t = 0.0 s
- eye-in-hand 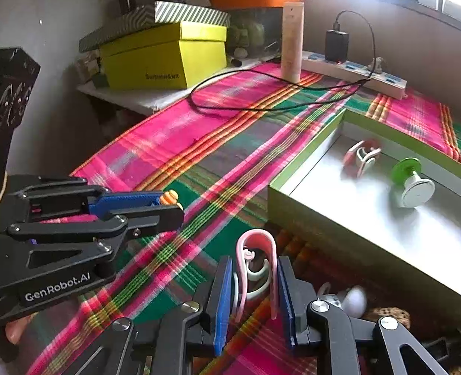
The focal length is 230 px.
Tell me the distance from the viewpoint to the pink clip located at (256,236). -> The pink clip located at (256,236) sits about 12.0 cm away.
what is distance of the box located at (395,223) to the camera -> About 14.8 cm from the camera.
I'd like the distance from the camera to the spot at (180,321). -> The depth is 6.8 cm.
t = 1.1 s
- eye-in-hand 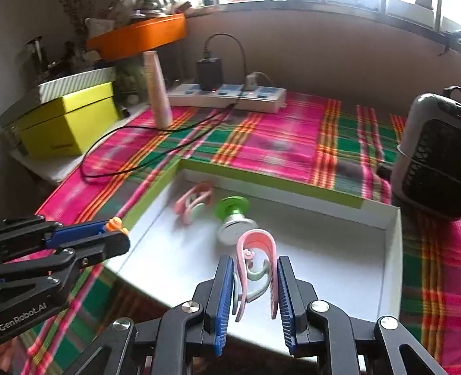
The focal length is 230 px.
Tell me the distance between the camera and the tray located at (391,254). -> It's 15.8 cm away.
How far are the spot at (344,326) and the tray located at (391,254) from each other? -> I'd say 14.2 cm.
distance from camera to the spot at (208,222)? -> Estimated at 23.2 cm.
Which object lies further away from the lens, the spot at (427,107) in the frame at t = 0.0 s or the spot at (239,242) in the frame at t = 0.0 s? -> The spot at (427,107) in the frame at t = 0.0 s is more distant.
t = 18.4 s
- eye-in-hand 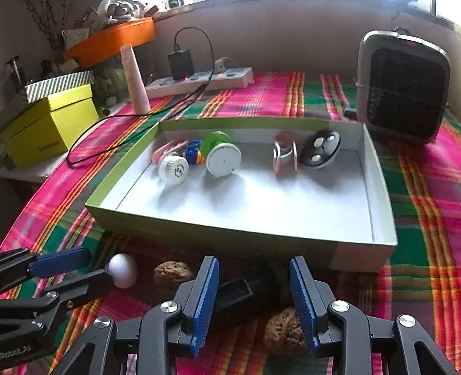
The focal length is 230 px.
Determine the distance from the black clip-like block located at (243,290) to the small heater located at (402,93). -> Roughly 25.8 cm.
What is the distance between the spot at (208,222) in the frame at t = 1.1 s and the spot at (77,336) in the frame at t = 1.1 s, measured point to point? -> Estimated: 18.7 cm.
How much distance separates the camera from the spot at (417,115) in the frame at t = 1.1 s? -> Roughly 16.0 cm from the viewpoint.
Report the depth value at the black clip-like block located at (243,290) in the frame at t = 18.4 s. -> Looks like 11.7 cm.
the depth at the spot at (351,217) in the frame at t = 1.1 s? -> The spot at (351,217) in the frame at t = 1.1 s sits about 20.3 cm away.
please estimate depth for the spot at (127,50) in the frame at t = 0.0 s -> 38.8 cm.
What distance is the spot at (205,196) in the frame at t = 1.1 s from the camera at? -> The camera is 23.6 cm from the spot at (205,196) in the frame at t = 1.1 s.
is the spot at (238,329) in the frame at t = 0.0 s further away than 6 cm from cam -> yep
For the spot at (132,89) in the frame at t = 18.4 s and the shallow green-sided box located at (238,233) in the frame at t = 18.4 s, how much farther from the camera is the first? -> Around 24.9 cm deeper.
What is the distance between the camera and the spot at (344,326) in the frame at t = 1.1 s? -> About 5.9 cm from the camera.
